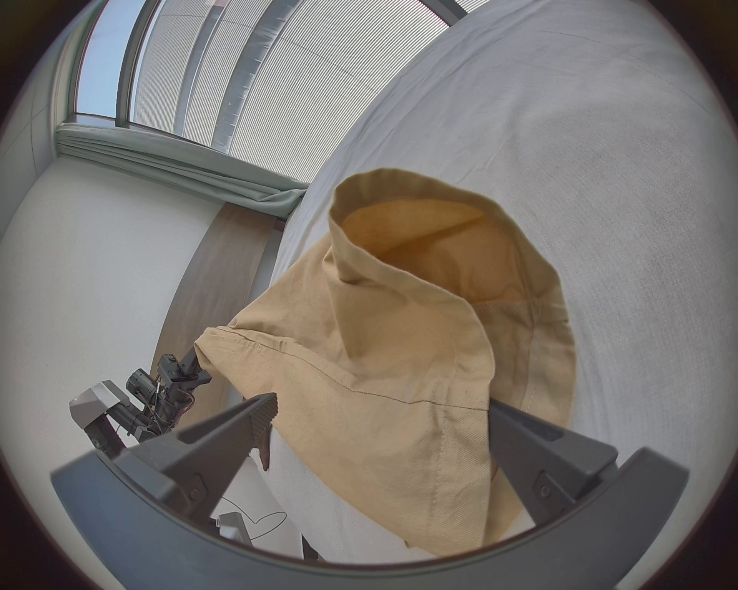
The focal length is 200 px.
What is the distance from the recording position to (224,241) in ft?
3.402

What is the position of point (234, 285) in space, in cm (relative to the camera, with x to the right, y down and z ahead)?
(-74.9, -5.7, 98.6)

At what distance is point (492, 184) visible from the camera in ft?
0.436

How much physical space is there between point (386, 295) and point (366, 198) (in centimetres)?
5.3

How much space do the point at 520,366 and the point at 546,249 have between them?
0.071 metres

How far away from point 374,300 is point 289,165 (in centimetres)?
134.4

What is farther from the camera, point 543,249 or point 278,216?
point 278,216

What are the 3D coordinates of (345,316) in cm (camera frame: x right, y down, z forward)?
(-1.6, 1.4, 13.5)

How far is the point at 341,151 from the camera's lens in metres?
0.718

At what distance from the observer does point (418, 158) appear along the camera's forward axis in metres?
0.236

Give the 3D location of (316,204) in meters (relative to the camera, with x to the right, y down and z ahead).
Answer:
(-0.193, -0.340, 0.692)

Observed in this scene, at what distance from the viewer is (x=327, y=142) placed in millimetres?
970

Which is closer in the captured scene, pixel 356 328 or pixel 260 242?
pixel 356 328

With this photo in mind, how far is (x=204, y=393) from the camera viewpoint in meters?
0.693

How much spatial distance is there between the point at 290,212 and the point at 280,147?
431 mm

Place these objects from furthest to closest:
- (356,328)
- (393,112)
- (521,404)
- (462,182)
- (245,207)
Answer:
1. (245,207)
2. (393,112)
3. (462,182)
4. (356,328)
5. (521,404)

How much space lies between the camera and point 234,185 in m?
1.000

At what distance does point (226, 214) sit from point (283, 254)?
660 millimetres

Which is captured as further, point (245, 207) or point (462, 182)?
point (245, 207)

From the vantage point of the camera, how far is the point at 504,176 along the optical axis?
0.124m

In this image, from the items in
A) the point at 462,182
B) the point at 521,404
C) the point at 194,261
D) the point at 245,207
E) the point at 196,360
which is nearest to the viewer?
the point at 521,404

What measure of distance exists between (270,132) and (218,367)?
4.137ft

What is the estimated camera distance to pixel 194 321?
790 mm
